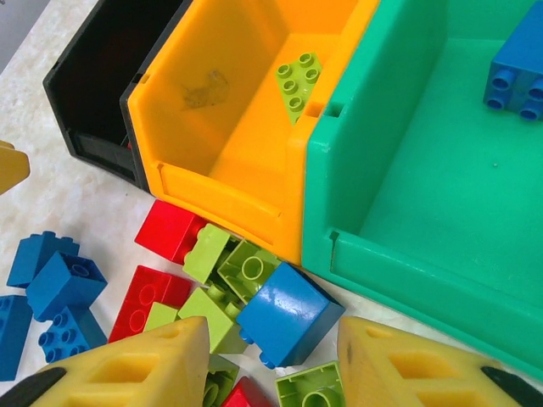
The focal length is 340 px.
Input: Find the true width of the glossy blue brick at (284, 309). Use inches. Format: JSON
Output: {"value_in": 1.6}
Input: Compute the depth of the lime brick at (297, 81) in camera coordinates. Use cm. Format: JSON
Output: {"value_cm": 22.2}
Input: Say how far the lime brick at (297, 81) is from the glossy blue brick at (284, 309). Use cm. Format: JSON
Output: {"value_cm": 14.7}
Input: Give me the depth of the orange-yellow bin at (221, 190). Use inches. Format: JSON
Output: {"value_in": 7.3}
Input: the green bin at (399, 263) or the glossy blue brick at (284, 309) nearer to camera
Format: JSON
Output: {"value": "green bin"}
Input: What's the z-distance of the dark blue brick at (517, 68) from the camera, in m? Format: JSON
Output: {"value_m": 0.151}
